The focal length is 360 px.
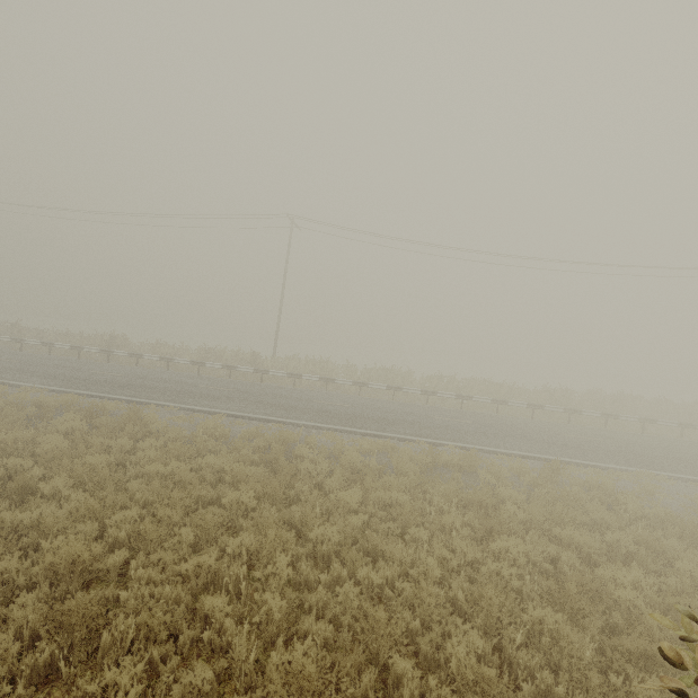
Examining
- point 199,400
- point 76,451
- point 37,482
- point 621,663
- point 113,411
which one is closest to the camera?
point 621,663

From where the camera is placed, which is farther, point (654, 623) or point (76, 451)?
point (76, 451)

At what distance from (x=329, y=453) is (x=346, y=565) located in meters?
5.49

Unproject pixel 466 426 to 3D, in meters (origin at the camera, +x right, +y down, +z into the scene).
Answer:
(5.22, 3.50, 16.15)

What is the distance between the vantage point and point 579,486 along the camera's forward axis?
1106 centimetres

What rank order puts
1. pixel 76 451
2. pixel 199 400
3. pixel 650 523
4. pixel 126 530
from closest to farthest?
pixel 126 530
pixel 76 451
pixel 650 523
pixel 199 400

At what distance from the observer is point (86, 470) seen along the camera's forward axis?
7490 millimetres

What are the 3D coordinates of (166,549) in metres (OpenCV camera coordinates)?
(-2.97, 3.27, 5.84)

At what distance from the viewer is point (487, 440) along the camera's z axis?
47.6ft

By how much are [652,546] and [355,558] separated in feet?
20.8

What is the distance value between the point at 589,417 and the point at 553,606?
21022mm

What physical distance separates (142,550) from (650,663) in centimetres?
727

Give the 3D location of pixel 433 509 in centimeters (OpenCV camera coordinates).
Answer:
(195, 373, 839)

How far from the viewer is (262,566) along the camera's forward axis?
527 centimetres

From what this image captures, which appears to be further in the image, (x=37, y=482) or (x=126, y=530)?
(x=37, y=482)

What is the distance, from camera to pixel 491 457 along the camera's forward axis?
12.7m

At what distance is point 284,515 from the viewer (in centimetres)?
721

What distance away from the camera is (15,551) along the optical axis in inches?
204

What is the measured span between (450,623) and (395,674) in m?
1.14

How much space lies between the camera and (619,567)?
666cm

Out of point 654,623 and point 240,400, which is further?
point 240,400

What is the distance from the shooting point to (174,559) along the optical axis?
5.72 meters
